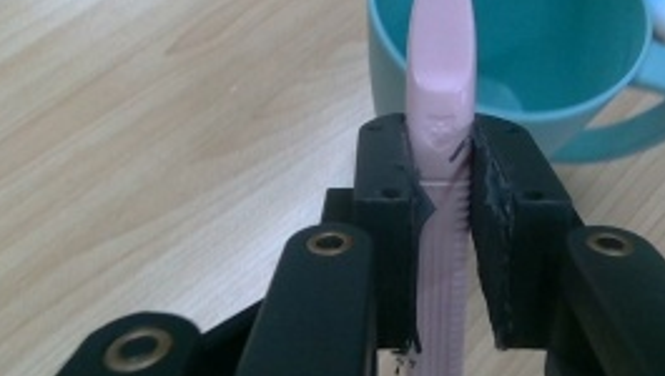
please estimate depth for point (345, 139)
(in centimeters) 25.3
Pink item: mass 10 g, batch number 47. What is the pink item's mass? The pink item's mass is 10 g.
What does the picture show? A black gripper holds a slim pink item with a ribbed section in front of a teal mug on a light wood-grain surface.
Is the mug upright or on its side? The mug is upright.
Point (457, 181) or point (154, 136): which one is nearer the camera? point (457, 181)
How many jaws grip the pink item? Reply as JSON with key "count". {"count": 2}
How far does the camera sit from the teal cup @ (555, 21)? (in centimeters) 20.2
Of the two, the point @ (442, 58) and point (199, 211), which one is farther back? point (199, 211)
